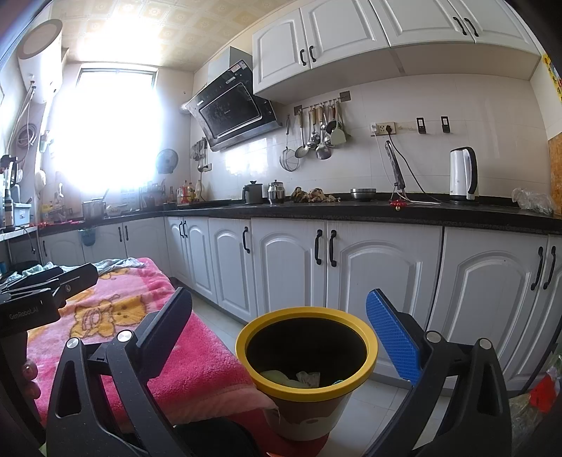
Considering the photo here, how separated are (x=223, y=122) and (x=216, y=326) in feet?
5.379

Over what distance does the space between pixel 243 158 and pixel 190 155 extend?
1.083 metres

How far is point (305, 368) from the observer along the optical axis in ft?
1.622

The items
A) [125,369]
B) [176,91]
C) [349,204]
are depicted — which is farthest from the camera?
[176,91]

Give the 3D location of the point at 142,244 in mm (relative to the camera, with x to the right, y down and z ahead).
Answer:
(-1227, 116, 1655)

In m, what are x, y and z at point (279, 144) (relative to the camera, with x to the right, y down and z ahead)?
(-0.001, -0.652, 1.532)

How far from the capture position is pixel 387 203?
2.162 feet

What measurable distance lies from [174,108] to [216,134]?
1.096 m

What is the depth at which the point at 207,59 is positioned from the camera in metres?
2.066

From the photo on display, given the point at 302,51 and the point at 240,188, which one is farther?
the point at 240,188

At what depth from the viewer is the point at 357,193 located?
1039 mm

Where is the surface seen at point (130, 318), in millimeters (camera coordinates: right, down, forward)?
(-313, 183, 347)

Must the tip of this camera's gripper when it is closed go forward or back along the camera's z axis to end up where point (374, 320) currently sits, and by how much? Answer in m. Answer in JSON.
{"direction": "back", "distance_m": 0.029}

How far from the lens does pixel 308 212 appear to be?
30.11 inches

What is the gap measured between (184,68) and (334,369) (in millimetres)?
3450

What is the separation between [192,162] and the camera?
8.023 ft

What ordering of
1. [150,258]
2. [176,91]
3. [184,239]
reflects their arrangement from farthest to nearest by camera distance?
[176,91] > [150,258] > [184,239]

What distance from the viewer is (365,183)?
45.44 inches

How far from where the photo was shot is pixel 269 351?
1.493ft

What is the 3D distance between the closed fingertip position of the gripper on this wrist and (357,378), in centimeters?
25.8

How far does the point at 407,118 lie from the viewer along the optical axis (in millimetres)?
911

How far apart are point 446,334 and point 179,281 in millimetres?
2013

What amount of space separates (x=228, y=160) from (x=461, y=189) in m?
1.883

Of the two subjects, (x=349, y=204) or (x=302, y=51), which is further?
(x=302, y=51)

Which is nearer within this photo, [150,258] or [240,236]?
[240,236]

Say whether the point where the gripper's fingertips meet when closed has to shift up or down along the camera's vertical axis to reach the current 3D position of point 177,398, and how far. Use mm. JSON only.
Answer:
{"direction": "down", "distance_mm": 172}

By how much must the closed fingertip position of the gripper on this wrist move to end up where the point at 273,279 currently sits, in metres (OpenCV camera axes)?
(-0.027, 0.182, 0.831)
